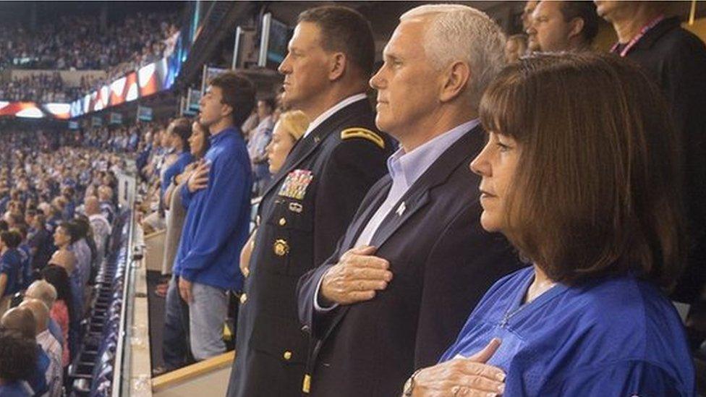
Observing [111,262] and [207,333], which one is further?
[111,262]

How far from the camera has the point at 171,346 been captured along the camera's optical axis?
353 centimetres

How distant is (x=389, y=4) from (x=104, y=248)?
12.3ft

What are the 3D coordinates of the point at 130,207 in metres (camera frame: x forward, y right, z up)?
(10.09, -2.42, -0.10)

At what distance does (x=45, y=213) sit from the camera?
29.1 feet

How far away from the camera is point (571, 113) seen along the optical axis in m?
0.87

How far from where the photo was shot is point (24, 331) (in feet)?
9.70

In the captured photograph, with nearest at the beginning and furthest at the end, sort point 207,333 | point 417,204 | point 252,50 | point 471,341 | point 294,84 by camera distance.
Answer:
point 471,341 → point 417,204 → point 294,84 → point 207,333 → point 252,50

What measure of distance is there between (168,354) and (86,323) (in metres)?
2.21

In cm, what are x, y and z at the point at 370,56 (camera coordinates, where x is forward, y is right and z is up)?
(201, 4, 31)

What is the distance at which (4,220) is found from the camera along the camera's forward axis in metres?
7.64

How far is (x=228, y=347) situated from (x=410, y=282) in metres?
2.10

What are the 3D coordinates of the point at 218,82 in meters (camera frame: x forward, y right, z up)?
(3.42, -0.50, 0.43)

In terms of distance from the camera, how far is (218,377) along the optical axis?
8.98 feet

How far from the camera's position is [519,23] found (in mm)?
4973

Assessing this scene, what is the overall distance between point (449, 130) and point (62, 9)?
26956mm

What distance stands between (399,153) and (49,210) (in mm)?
8195

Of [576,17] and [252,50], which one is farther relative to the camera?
[252,50]

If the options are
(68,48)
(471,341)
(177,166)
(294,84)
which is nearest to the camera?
(471,341)

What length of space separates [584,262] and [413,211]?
529 millimetres

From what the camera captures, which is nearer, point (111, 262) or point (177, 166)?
point (177, 166)

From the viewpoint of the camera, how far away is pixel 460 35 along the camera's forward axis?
1446 mm

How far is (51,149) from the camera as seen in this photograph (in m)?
19.9
